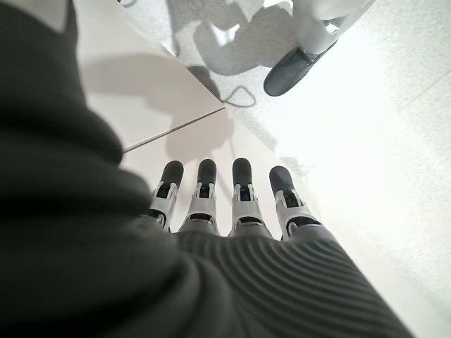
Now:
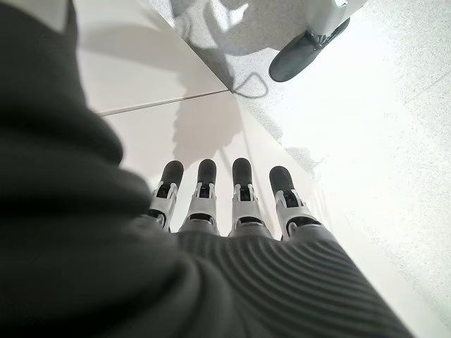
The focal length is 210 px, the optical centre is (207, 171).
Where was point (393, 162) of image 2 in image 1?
[390, 168]
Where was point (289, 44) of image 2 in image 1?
[281, 60]
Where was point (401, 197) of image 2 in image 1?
[401, 202]
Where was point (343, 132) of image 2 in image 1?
[339, 142]
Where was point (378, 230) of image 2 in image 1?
[381, 237]
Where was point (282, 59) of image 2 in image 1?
[276, 75]
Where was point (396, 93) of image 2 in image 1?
[388, 102]
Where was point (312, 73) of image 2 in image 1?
[305, 86]
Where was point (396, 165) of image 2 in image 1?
[394, 172]
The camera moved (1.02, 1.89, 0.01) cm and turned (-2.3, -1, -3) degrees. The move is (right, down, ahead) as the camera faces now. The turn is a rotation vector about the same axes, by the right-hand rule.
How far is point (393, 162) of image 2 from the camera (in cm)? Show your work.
In image 1: (390, 168)
Lens distortion: small
With the camera's turn undone = (390, 168) rotated by (2.3, 1, 3) degrees = (397, 169)
Shift in y = 169 − 162 = 7 px, too small to triangulate
Estimated depth ≈ 51.5 cm
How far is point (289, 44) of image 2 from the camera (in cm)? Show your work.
In image 1: (281, 60)
Lens distortion: small
With the camera's turn undone = (281, 60) rotated by (2.3, 1, 3) degrees = (293, 52)
Shift in y = 52 − 44 = 8 px, too small to triangulate
Estimated depth ≈ 47.8 cm
